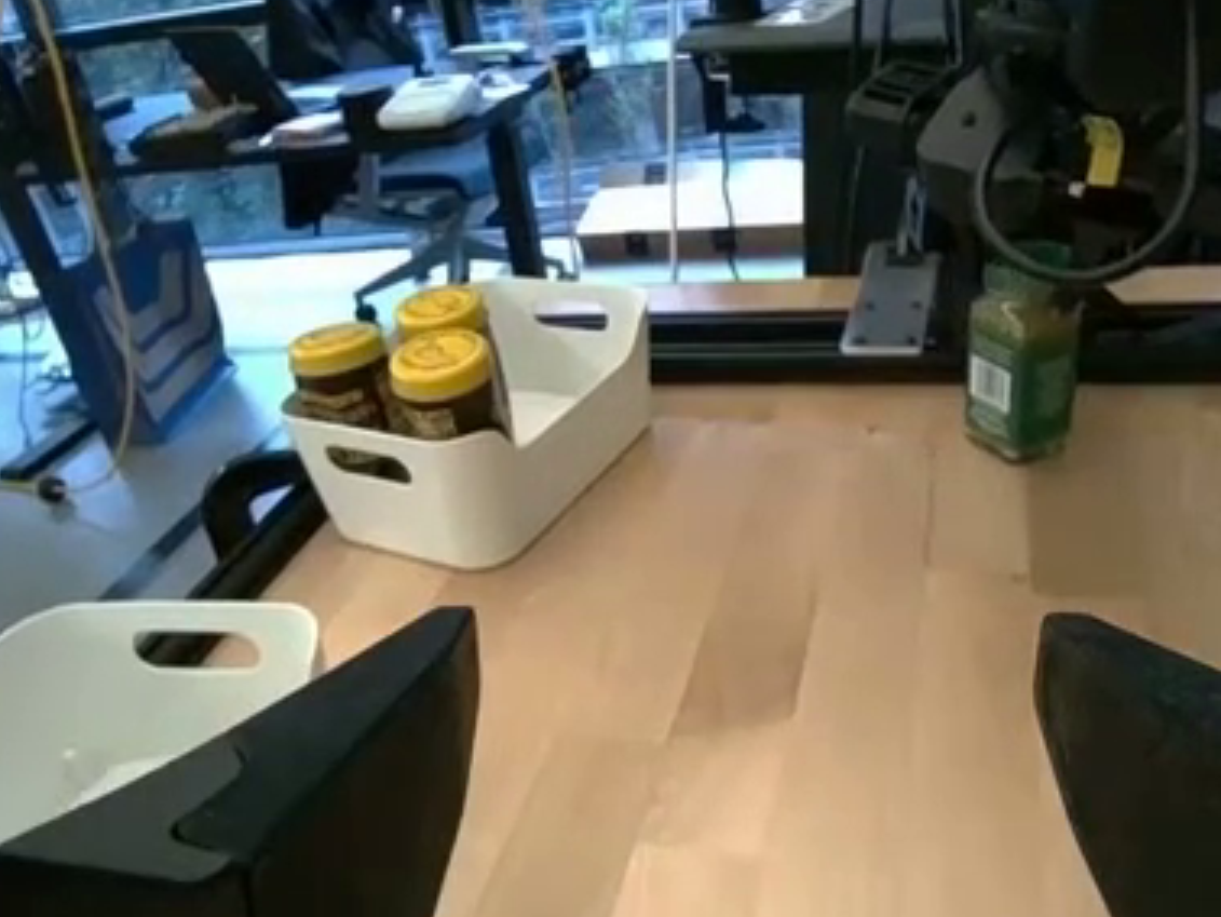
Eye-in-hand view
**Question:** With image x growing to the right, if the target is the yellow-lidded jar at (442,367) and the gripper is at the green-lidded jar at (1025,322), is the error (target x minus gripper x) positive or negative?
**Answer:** negative

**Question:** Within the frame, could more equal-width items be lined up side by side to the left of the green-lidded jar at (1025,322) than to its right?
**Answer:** yes

